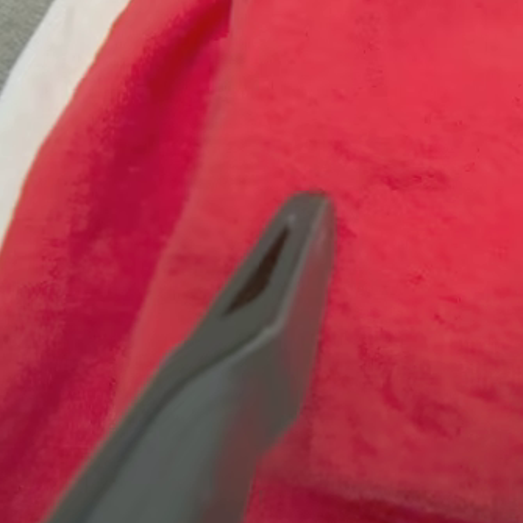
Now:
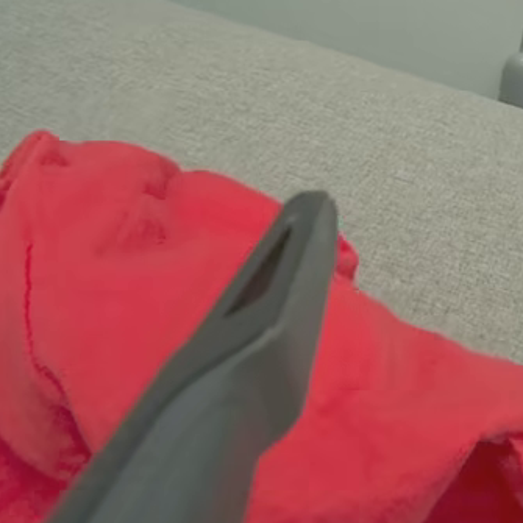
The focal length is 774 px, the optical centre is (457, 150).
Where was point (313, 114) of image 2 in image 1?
out of view
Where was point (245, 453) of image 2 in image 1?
on the gripper
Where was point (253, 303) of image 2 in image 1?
on the gripper
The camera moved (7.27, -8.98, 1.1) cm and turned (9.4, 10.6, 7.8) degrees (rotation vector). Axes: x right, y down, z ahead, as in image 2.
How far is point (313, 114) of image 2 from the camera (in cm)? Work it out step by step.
In image 1: out of view, so can't triangulate
Estimated depth ≈ 37.8 cm
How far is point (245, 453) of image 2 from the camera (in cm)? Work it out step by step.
In image 1: it moves with the camera, so can't triangulate
Estimated depth ≈ 7.8 cm
